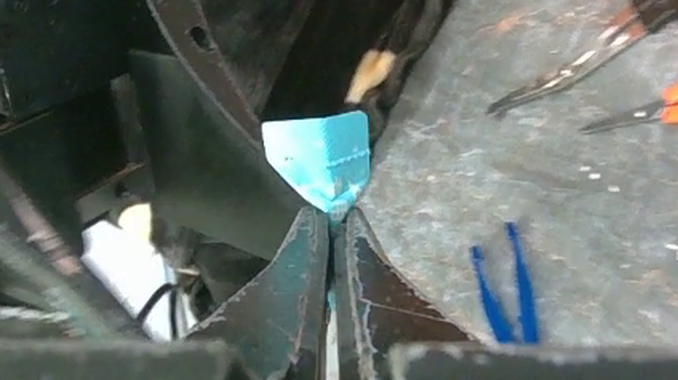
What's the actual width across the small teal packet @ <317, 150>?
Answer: About 1.8 cm.
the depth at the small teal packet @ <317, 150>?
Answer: About 13.3 cm.
